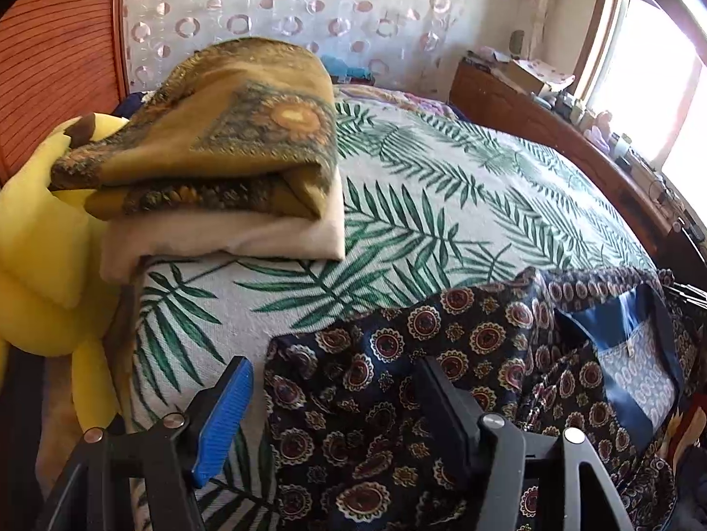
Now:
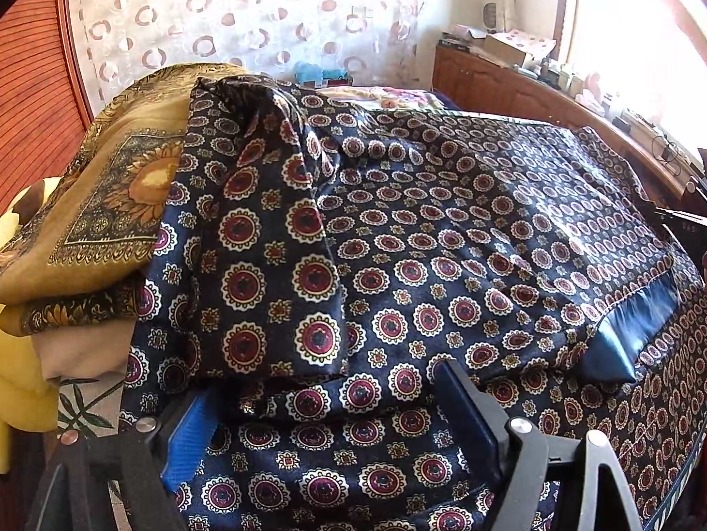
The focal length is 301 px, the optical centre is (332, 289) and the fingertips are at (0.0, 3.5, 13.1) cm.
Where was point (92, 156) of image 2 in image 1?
[186, 89]
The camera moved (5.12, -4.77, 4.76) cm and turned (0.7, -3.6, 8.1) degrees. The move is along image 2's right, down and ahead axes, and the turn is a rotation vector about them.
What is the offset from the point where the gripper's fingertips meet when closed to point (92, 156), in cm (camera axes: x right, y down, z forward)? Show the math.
Match in image 1: (186, 89)
Lens distortion: too large to triangulate
Estimated depth ≈ 15.5 cm
Right of the camera ≈ -18.1 cm
Down from the camera ≈ -10.0 cm
From the fingertips = (right, down, depth) − fingertips = (-18.1, -10.0, 15.5) − (0.0, 3.5, 13.1) = (-18.1, -13.5, 2.4) cm
Would the fingertips close on that exact spot? no
